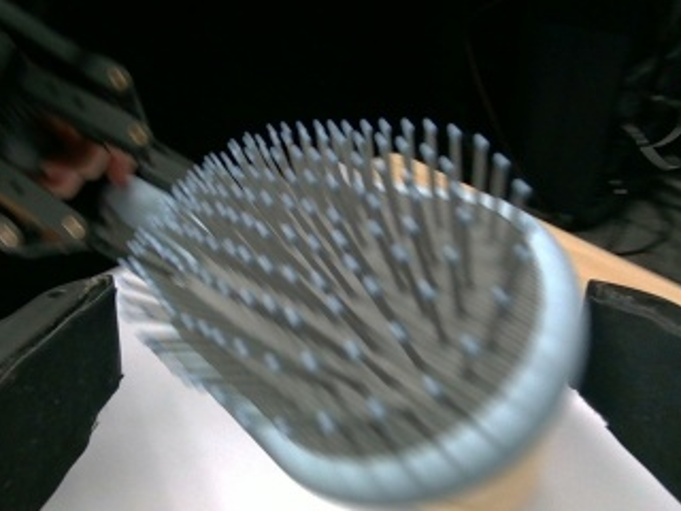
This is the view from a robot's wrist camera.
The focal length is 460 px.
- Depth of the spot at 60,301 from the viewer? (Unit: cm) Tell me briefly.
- About 7.4 cm.
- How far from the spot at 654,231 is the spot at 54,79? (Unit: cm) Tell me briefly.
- That's roughly 169.6 cm.
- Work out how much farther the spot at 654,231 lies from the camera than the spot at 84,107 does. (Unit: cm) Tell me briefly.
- 132.6 cm.
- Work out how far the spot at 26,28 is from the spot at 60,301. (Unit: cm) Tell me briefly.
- 13.7 cm or so.
